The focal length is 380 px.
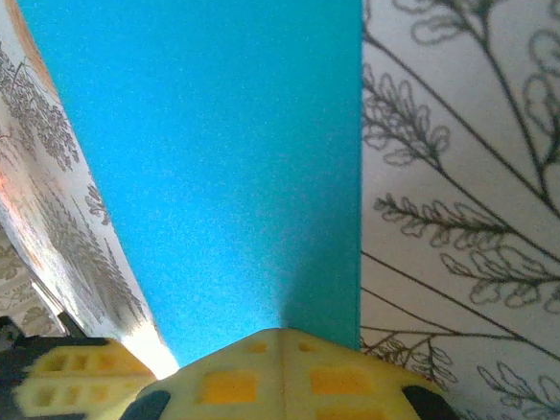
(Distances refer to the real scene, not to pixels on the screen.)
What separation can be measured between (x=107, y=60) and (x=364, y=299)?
3.08 inches

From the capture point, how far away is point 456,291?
5.3cm

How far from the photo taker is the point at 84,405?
17.9 cm

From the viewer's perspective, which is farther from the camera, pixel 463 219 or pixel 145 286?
pixel 145 286

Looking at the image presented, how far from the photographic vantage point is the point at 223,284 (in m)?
0.101

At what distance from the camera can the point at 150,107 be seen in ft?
0.276

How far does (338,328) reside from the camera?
76mm

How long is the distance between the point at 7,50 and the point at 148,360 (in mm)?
190

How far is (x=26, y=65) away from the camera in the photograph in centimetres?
13.4

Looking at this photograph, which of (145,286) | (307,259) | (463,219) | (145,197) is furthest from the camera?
(145,286)

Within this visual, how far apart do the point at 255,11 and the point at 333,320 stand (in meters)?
0.057

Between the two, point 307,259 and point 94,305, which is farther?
point 94,305

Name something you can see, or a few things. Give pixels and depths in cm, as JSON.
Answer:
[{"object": "paper", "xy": [212, 145], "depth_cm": 7.4}]

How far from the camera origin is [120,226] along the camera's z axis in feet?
0.476

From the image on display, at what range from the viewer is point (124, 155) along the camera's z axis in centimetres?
10.7

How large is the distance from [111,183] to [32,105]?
0.063 meters

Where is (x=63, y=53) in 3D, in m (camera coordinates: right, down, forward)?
(-0.061, -0.044, 0.104)

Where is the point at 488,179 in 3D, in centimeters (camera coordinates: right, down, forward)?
(2.4, -0.3, 4.2)
